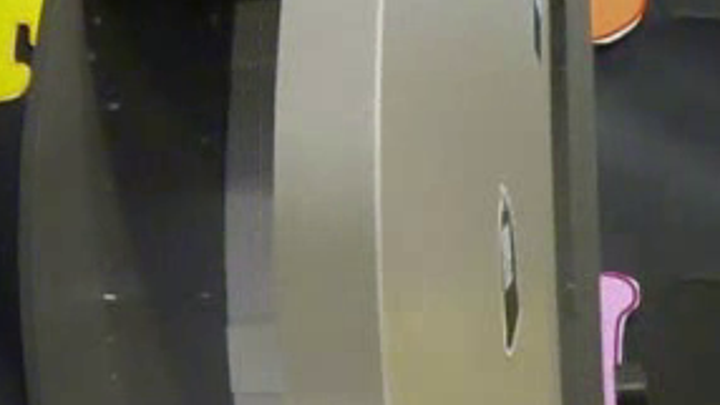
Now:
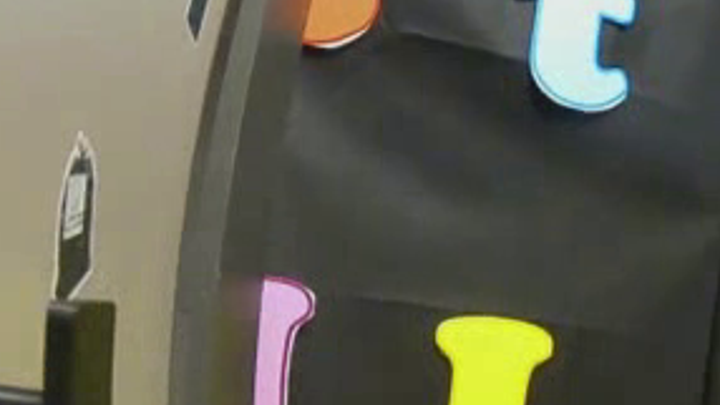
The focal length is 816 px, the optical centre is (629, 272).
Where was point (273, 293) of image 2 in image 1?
[607, 288]
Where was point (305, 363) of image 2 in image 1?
[638, 346]
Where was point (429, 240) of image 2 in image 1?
out of view
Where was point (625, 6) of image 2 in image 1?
out of view
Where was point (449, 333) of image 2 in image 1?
out of view
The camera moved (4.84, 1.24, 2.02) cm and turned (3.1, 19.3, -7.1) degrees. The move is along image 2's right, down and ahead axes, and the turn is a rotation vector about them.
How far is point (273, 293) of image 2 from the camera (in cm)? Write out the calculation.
In image 1: (607, 288)
Lens distortion: too large to triangulate
Depth ≈ 84.2 cm
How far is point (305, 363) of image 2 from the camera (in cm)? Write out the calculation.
In image 1: (638, 346)
Lens distortion: too large to triangulate
Depth ≈ 86.2 cm
